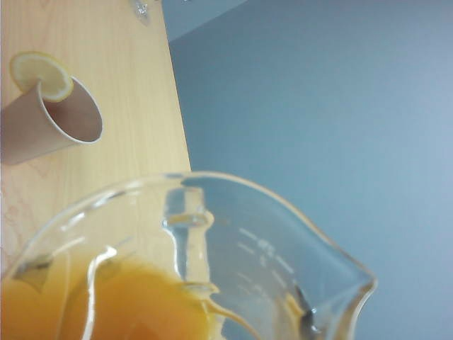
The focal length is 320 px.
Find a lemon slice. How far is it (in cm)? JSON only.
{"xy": [30, 67], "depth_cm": 26.8}
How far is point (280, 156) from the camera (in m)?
1.714
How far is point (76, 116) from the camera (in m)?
0.348
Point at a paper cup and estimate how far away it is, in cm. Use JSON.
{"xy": [38, 127], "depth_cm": 28.4}
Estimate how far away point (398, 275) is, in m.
1.282
